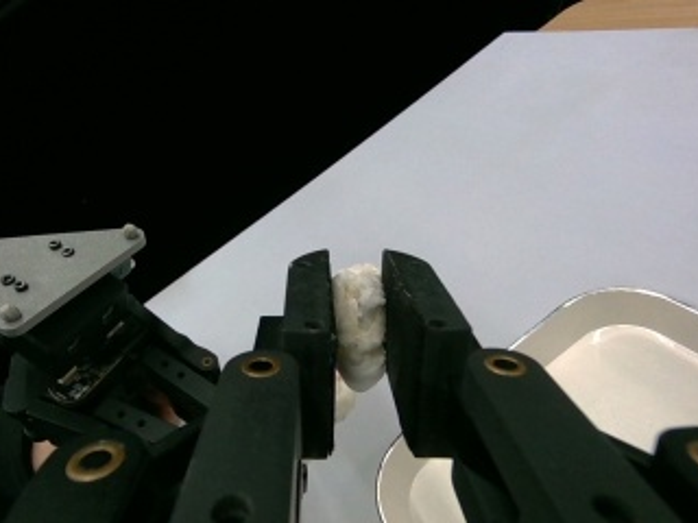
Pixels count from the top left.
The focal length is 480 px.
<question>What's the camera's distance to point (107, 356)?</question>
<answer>The depth is 7 in.</answer>
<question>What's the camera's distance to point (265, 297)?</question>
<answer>The depth is 15 in.</answer>
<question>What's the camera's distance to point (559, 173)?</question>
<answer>The depth is 13 in.</answer>
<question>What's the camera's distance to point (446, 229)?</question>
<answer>The depth is 13 in.</answer>
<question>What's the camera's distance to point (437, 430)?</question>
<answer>The depth is 3 in.</answer>
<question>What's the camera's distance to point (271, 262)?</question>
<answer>The depth is 17 in.</answer>
